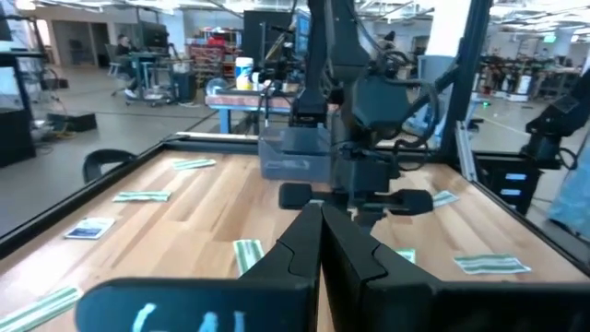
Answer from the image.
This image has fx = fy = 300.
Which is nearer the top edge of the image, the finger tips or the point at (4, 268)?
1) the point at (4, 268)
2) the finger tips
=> 2
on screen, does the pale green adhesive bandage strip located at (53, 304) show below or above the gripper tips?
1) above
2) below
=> 2
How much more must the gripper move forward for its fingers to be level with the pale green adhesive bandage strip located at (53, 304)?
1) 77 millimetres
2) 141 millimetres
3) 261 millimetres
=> 2
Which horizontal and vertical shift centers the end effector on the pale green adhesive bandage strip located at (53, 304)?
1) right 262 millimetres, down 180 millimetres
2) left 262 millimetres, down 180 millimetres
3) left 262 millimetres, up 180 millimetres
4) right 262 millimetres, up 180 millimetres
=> 2
